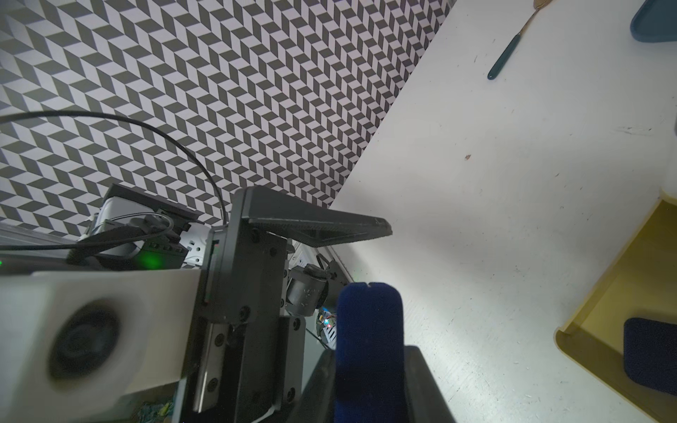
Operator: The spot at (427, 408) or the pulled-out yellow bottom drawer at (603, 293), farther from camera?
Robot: pulled-out yellow bottom drawer at (603, 293)
